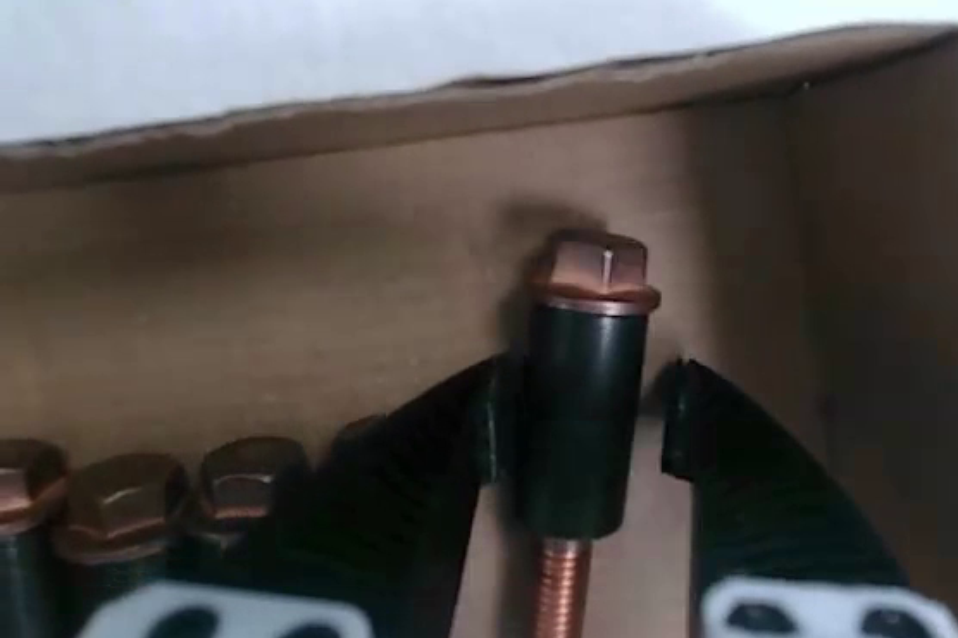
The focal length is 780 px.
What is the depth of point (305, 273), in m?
0.125
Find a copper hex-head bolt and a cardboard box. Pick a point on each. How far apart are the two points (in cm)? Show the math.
Copper hex-head bolt: pixel (124, 506), depth ≈ 11.4 cm
Cardboard box: pixel (281, 271), depth ≈ 12.5 cm
Offset across the image ≈ 3.9 cm
Depth offset = 12.5 - 11.4 = 1.1 cm
Distance = √(offset across the image² + depth offset²) = √(3.9² + 1.1²) = 4.1 cm
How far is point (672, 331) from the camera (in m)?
0.127
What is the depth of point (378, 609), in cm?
7.9
